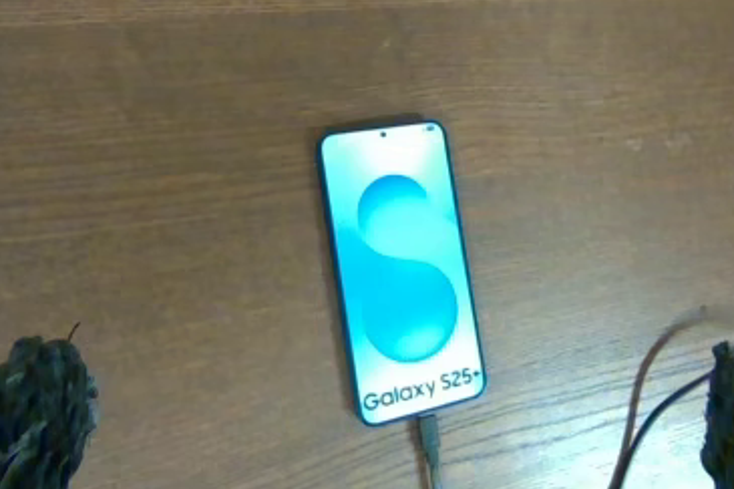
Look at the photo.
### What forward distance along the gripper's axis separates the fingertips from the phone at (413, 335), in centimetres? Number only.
21

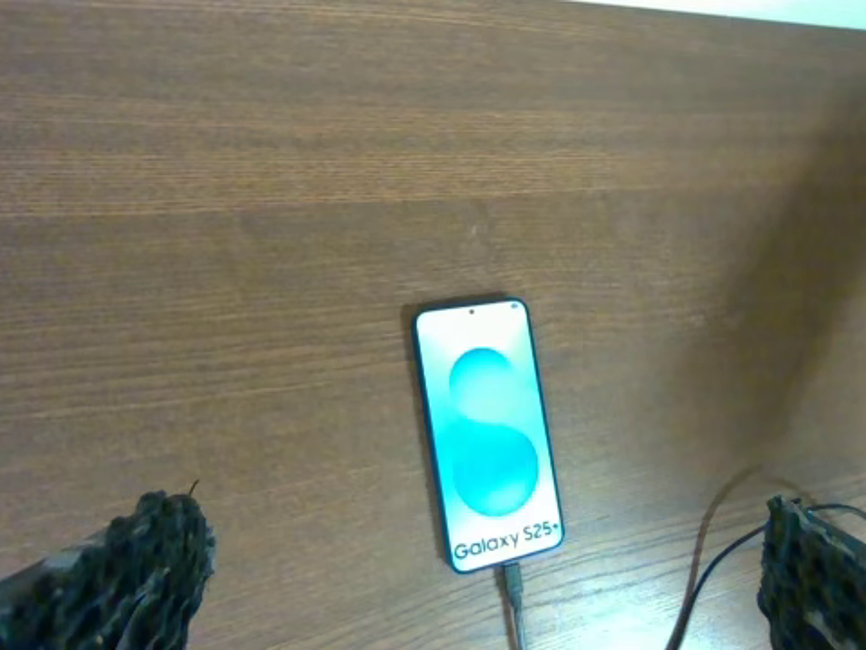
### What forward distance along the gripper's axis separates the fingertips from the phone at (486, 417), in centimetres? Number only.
23

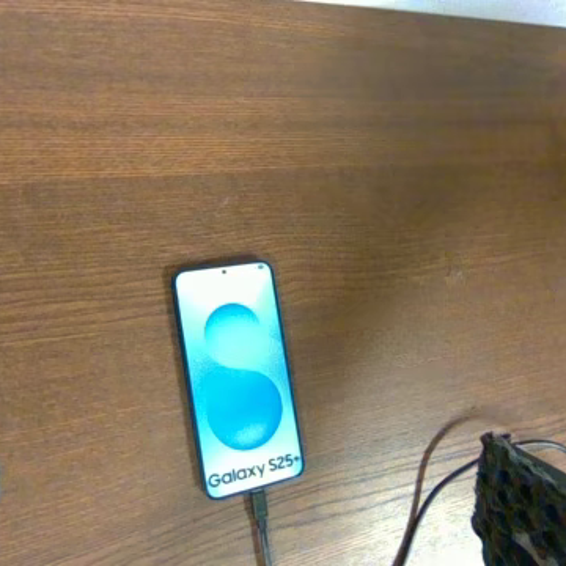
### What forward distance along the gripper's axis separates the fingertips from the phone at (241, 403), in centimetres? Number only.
21

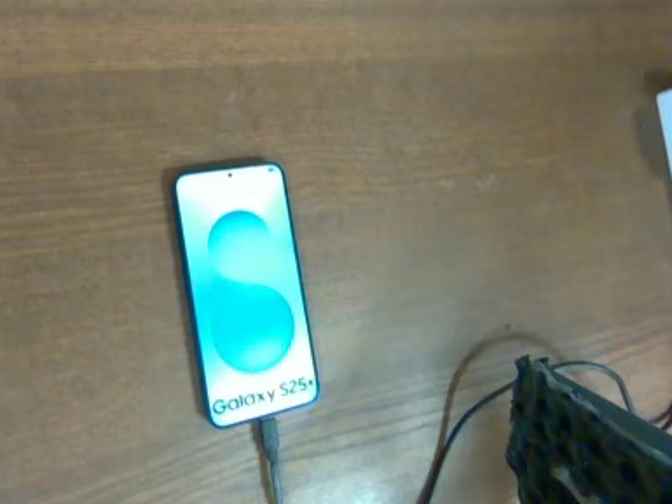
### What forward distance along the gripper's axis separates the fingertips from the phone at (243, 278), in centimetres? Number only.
23

